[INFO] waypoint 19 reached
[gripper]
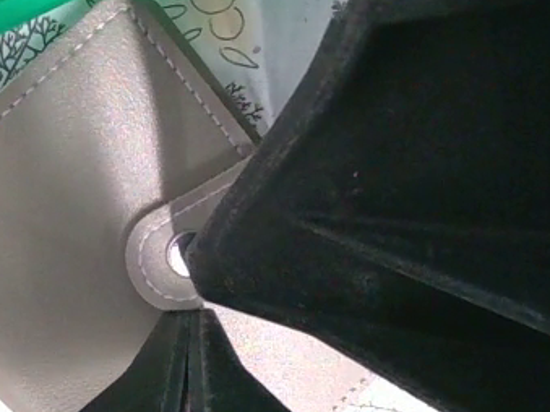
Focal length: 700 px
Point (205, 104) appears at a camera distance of 14.2 centimeters.
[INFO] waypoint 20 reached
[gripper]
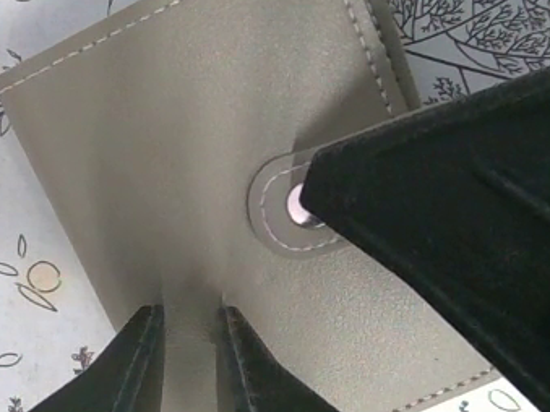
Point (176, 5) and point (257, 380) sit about 7.4 centimeters from each other.
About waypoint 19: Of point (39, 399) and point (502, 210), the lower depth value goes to point (502, 210).
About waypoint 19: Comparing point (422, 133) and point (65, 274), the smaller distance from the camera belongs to point (422, 133).
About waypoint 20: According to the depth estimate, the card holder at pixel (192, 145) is 14.0 centimeters from the camera.
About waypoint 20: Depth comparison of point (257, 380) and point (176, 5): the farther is point (176, 5).
